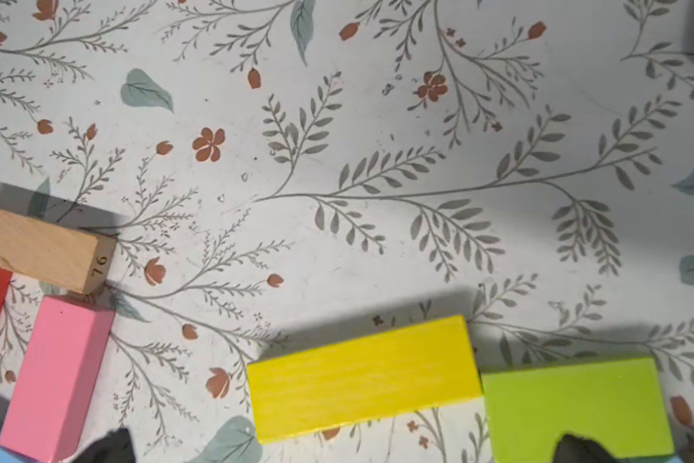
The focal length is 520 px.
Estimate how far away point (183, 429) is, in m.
0.223
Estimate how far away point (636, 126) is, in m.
0.213
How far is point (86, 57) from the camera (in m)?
0.271
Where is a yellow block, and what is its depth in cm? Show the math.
Position in the image: (399, 371)
Opposite edges: (252, 403), (472, 355)
Size in pixels = sqrt((472 - 252)^2 + (403 - 355)^2) = 225 px
Actual size ≈ 8.8 cm
Depth = focal length * actual size / size in pixels = 520 * 8.8 / 225 = 20.3 cm
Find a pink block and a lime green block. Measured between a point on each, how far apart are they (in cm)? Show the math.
Pink block: at (52, 390), depth ≈ 22.2 cm
Lime green block: at (598, 400), depth ≈ 18.3 cm
Gap across the image ≈ 21.7 cm
Depth gap = 22.2 - 18.3 = 3.9 cm
Straight-line distance = sqrt(gap across the image^2 + depth gap^2) = sqrt(21.7^2 + 3.9^2) = 22.0 cm
